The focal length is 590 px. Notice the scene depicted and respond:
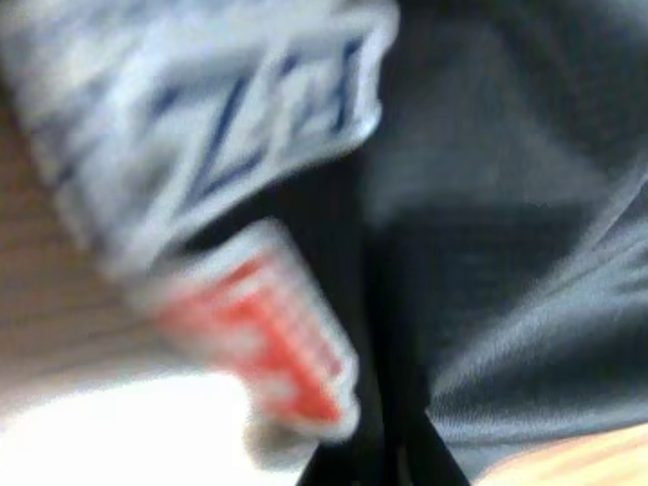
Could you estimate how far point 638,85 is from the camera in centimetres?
9.8

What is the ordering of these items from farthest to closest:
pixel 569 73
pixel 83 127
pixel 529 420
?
pixel 529 420, pixel 569 73, pixel 83 127

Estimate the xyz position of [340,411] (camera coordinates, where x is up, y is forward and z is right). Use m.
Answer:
(-0.026, 0.090, 0.003)

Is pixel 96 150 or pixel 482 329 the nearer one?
pixel 96 150

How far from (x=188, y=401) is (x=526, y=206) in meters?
0.064

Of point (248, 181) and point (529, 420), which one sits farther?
point (529, 420)

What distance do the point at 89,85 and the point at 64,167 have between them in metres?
0.010

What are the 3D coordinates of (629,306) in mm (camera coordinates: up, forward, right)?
(-14, 125, 68)

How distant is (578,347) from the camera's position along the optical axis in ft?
0.409

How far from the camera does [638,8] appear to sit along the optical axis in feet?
0.299

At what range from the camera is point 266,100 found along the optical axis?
0.256 feet

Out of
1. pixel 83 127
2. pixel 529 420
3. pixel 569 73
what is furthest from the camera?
pixel 529 420

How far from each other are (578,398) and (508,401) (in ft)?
0.067

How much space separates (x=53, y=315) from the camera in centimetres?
8.2

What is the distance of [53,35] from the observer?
66mm

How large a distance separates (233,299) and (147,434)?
0.028 m

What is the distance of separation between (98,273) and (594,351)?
0.339ft

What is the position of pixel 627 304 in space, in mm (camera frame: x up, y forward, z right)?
(-14, 125, 68)

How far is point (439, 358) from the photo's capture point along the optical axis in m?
0.109

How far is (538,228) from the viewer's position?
3.99 inches

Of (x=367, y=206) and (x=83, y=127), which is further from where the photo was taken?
(x=367, y=206)

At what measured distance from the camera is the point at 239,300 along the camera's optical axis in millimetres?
85

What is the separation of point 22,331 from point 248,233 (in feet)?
0.106
